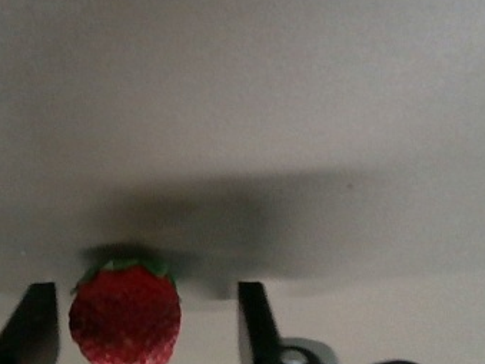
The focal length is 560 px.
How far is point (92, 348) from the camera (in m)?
0.147
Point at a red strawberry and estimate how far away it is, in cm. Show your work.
Location: (125, 313)
Opposite edges: (72, 333), (178, 333)
Span in the image = 178 - 72 = 106 px
Actual span ~ 2.9 cm
Depth = focal length * actual span / span in the image = 560 * 2.9 / 106 = 15.3 cm
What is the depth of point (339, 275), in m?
0.168
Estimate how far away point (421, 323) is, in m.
0.180
